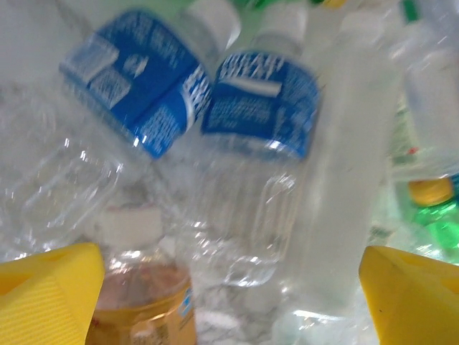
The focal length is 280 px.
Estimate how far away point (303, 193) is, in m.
0.18
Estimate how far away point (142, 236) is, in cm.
17.3
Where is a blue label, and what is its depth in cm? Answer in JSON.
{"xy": [265, 96], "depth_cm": 14.4}
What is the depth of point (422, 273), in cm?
7.3
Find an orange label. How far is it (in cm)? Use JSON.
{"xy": [165, 323], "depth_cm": 13.3}
